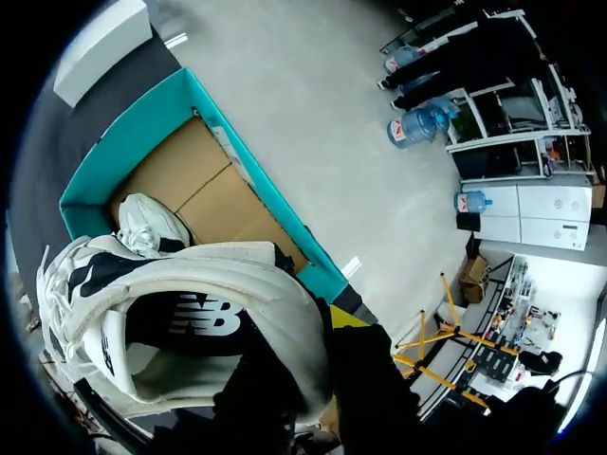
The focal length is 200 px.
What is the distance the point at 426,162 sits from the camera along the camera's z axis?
167.9cm

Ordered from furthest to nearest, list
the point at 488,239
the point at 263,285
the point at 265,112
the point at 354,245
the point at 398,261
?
the point at 488,239 → the point at 398,261 → the point at 354,245 → the point at 265,112 → the point at 263,285

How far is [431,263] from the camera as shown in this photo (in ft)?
5.919

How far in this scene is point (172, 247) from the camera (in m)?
0.258

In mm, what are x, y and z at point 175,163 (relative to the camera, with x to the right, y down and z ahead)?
(-267, -131, 288)

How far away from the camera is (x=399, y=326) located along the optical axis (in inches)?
66.88

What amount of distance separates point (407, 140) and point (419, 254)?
1034 mm

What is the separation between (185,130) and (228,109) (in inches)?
36.44

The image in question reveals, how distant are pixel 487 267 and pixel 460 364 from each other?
135.1cm

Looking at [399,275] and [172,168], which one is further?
[399,275]

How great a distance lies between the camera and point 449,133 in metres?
1.709

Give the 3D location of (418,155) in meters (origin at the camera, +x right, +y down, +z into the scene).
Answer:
(0.959, -0.738, 1.624)

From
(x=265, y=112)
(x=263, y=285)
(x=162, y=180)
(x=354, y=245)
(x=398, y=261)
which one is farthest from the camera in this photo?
(x=398, y=261)

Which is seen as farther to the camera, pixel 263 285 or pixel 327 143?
pixel 327 143

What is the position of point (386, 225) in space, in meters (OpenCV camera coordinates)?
(0.537, -0.065, 1.498)

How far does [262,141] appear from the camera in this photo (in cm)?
107.4

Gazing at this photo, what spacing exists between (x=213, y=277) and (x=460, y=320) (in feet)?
8.252

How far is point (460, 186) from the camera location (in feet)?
6.585

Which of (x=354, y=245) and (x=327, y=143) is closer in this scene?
(x=327, y=143)

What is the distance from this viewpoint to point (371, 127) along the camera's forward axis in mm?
1378

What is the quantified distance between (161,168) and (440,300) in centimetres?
263.4

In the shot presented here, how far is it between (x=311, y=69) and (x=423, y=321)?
2513 millimetres

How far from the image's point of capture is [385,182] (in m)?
1.464
